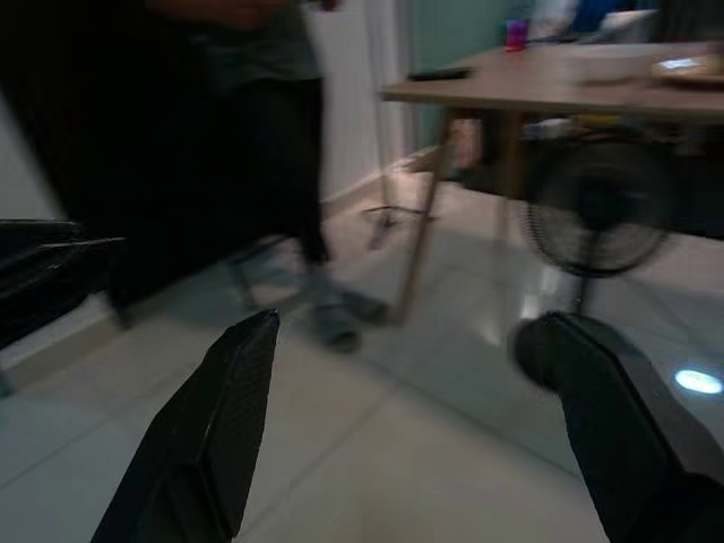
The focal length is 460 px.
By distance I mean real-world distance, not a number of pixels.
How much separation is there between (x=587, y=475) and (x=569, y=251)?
97.9 cm

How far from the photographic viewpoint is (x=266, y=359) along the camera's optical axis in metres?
0.10

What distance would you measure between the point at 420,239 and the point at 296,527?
69.6 centimetres

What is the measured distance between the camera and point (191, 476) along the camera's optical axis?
0.07m

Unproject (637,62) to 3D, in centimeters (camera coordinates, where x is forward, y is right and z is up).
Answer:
(88.5, 53.4, 39.3)

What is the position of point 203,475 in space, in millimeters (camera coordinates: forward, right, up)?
(70, -24, -32)

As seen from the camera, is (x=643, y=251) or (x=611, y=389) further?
(x=643, y=251)

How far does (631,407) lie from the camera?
7.7cm

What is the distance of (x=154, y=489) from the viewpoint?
6.2cm

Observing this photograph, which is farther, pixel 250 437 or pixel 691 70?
pixel 691 70

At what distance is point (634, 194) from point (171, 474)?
101.2 cm

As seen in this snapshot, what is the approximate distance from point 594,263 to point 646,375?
38.83 inches

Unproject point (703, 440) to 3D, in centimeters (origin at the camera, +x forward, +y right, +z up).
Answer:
(7.0, 5.2, -2.7)

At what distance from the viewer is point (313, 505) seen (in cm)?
89.0

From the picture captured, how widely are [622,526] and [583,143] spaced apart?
3.138 ft

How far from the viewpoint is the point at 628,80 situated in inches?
33.48

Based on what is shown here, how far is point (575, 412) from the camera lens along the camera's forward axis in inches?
3.77

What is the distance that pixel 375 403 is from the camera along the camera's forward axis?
107.5 centimetres

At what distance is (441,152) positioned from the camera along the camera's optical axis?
1.05m

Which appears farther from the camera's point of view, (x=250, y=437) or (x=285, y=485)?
(x=285, y=485)

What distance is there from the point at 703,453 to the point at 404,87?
1004mm
